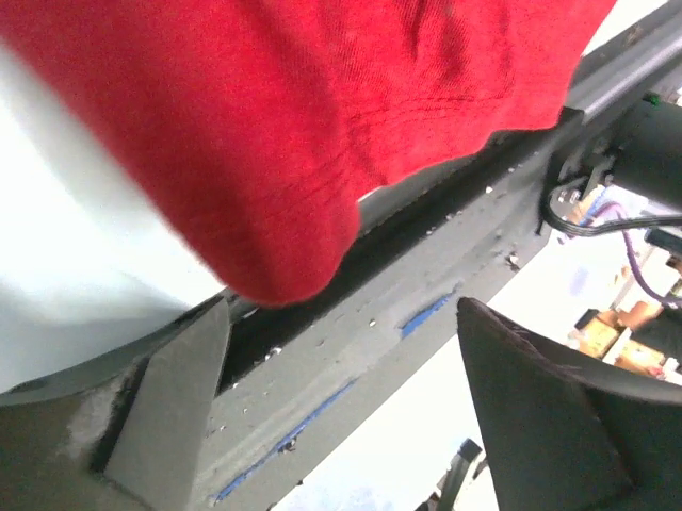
<question>What distance separates the spot at pixel (x=159, y=176) from the camera? Roughly is fine.</question>
<answer>8 cm.</answer>
<question>What's the camera's distance to the spot at pixel (x=372, y=388)? Roughly is fine.</question>
<answer>24 cm.</answer>
<question>Compute the depth of the spot at pixel (x=425, y=412) in camera coordinates. Roughly is fine.</question>
<answer>36 cm.</answer>
<question>From this vantage point, how far off is the spot at pixel (x=396, y=25)? Roughly is fine.</question>
<answer>10 cm.</answer>
<question>Distance from camera: which is greater, the spot at pixel (x=141, y=259) or the spot at pixel (x=335, y=344)?</question>
<answer>The spot at pixel (x=335, y=344).</answer>
